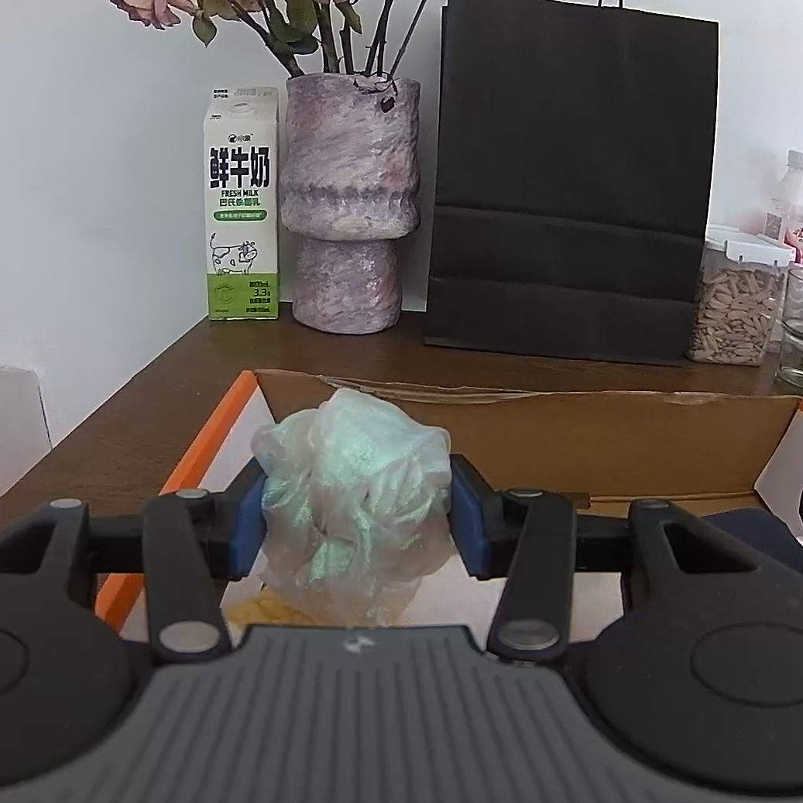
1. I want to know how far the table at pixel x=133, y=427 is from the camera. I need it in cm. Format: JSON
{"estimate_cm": 38.5}
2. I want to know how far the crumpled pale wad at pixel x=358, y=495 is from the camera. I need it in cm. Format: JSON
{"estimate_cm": 12.4}
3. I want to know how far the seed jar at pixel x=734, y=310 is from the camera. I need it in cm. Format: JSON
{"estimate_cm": 49.2}
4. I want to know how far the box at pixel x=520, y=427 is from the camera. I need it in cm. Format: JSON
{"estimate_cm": 30.2}
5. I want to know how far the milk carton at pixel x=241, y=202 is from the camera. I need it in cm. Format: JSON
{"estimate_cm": 55.8}
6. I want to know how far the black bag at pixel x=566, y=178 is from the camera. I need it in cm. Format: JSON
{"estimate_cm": 48.6}
